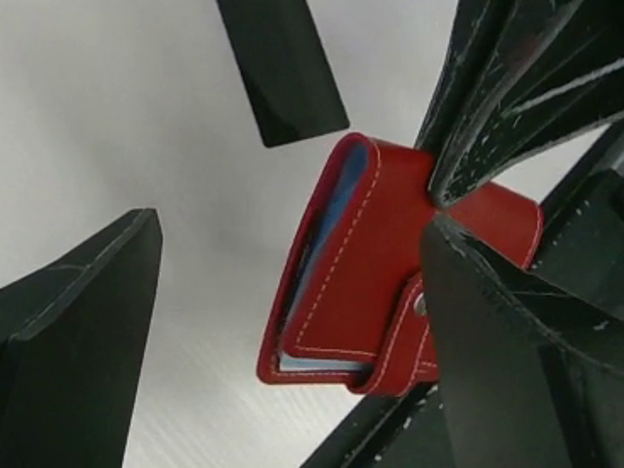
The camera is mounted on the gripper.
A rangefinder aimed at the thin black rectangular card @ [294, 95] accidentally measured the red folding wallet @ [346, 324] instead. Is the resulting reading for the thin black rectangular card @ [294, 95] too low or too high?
Too low.
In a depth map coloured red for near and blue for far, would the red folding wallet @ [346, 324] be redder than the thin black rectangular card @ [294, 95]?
Yes.
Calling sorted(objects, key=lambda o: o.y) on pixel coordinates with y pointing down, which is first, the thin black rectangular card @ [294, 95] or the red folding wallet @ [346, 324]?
The thin black rectangular card.
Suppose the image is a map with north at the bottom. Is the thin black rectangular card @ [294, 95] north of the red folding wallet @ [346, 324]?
No.
